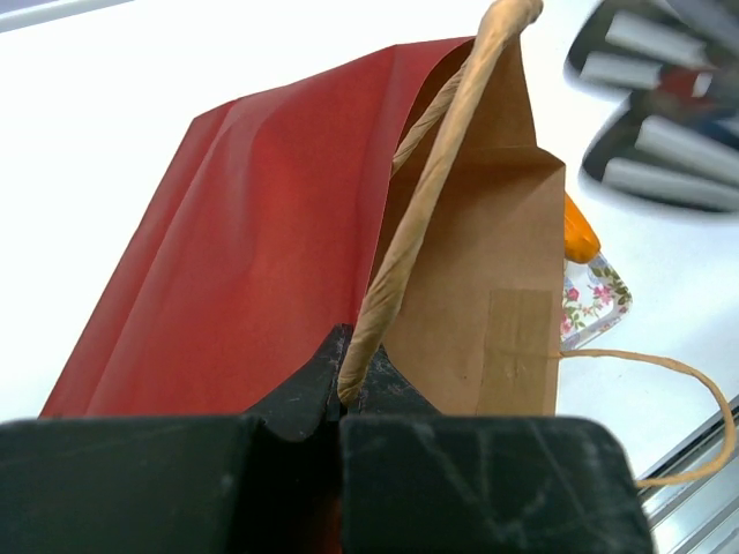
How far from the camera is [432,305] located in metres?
0.322

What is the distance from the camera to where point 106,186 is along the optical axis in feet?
1.388

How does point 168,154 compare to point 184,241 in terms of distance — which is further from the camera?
point 168,154

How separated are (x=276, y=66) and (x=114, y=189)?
22.0 cm

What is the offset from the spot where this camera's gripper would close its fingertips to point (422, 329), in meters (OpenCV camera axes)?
(0.041, 0.016, 0.172)

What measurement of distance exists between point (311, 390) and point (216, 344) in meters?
0.094

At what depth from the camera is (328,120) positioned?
186 mm

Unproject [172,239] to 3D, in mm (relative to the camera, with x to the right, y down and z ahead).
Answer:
(-88, -19, 198)

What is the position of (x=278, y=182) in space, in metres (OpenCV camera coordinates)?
(-0.038, -0.041, 0.184)

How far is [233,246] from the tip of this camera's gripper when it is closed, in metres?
0.068

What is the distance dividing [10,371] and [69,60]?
12.90 inches

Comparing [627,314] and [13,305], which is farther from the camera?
[627,314]

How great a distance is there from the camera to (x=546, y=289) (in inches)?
11.64

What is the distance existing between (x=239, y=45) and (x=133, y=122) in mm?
151

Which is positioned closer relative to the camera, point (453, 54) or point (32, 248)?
point (453, 54)

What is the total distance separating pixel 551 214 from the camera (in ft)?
0.966

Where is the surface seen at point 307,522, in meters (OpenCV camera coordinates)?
(-0.009, 0.032, 0.061)

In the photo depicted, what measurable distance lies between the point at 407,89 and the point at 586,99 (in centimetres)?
47.5

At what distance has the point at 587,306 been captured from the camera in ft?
1.433

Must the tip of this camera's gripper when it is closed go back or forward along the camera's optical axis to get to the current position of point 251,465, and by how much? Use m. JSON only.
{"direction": "back", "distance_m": 0.112}

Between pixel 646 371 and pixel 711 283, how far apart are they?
0.450 ft

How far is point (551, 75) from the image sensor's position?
55.0 cm

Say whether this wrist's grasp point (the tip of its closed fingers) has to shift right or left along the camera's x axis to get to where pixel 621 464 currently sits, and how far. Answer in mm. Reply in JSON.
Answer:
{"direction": "right", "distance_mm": 23}

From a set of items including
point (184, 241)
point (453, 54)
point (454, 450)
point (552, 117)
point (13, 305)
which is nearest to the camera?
point (454, 450)

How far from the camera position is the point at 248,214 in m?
0.185

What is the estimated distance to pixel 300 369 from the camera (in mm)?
101

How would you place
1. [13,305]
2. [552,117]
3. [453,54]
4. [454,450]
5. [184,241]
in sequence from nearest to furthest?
[454,450], [453,54], [184,241], [13,305], [552,117]
